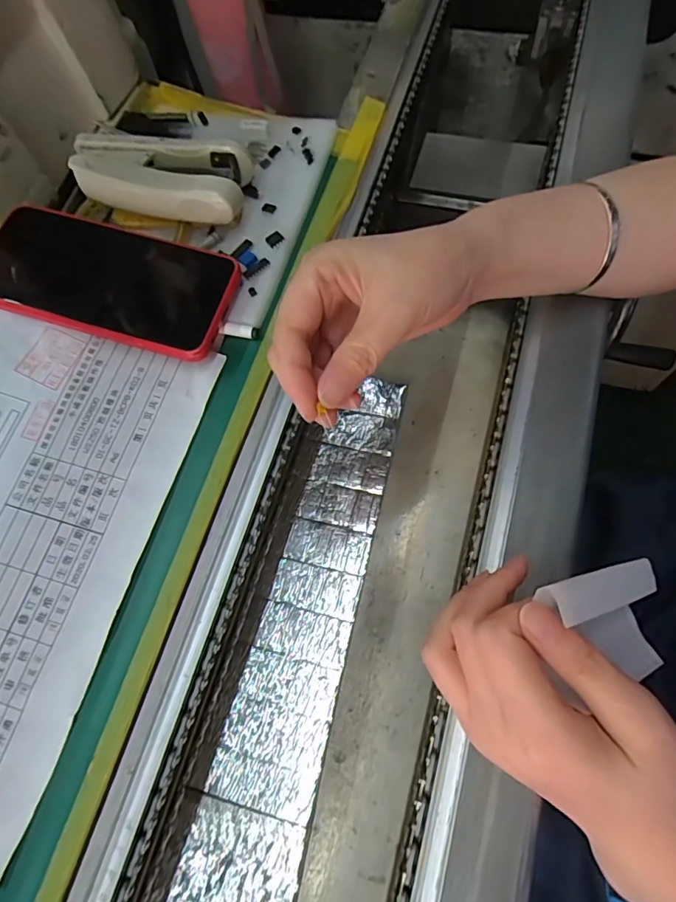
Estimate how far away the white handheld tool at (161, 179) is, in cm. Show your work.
Edges: (67, 164), (252, 178)
Actual span across the view ~ 12.7 cm
Apparent span = sqrt((252 - 67)**2 + (178 - 164)**2) = 186 px
Focal length ~ 490 px
Distance from the camera = focal length * actual span / apparent span = 490 * 12.7 / 186 = 33.5 cm
